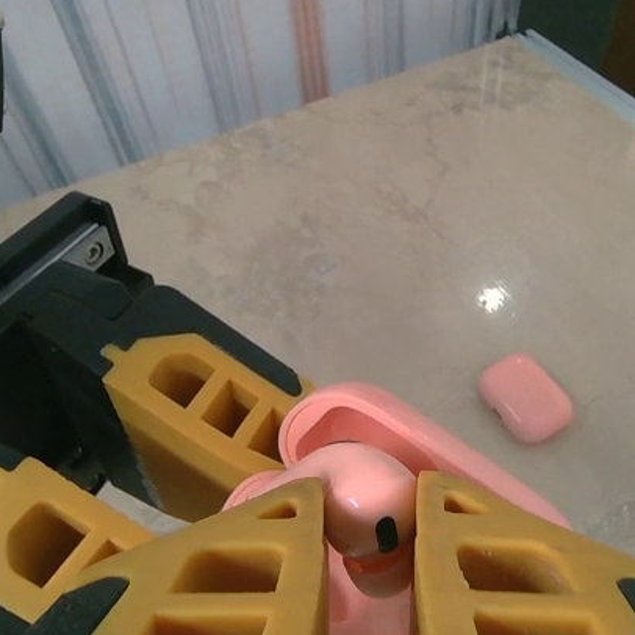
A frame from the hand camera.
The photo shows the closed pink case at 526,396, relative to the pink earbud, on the right.
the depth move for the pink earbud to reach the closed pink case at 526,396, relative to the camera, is farther
